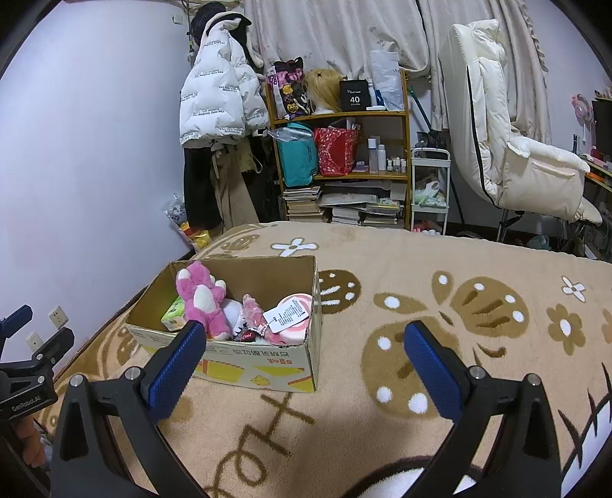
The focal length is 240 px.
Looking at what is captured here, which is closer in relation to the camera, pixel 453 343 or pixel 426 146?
pixel 453 343

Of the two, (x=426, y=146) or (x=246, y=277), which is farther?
(x=426, y=146)

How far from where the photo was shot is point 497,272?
14.75 inches

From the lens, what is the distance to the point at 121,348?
327 millimetres

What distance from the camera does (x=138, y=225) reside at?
103.5 cm

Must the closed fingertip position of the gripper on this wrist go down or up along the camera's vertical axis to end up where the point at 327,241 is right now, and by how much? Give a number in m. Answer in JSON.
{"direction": "up", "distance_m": 0.066}

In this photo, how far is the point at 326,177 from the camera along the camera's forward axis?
45.70 inches

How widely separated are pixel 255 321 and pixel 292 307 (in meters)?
0.053

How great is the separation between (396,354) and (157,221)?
52.40 inches

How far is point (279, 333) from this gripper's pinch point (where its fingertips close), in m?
0.166

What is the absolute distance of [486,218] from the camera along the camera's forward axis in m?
1.183

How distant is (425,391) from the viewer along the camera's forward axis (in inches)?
8.98

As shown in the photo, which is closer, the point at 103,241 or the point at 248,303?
the point at 248,303

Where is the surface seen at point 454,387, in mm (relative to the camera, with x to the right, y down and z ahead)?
(51, 45, 59)

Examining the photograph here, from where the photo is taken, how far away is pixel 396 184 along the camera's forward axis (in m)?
1.138

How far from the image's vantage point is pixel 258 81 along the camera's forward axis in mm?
933

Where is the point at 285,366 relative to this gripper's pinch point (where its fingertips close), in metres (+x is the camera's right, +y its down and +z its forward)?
(-0.021, 0.077, 0.092)

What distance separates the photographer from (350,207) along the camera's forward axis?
123.4 centimetres

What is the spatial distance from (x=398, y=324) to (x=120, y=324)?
556mm

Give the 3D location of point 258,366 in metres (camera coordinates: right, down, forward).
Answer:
(-0.049, 0.119, 0.227)

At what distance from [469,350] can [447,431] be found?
0.127 metres

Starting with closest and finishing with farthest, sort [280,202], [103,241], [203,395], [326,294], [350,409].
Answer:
[350,409] < [203,395] < [326,294] < [103,241] < [280,202]

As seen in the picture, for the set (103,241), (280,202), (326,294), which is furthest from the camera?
(280,202)

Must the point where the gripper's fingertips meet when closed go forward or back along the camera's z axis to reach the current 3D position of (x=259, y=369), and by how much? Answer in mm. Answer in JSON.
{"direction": "forward", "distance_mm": 102}

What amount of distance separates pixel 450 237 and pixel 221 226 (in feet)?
3.694

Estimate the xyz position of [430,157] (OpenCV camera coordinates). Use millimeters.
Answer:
(579, -449, 921)

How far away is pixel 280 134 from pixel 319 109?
25.3 centimetres
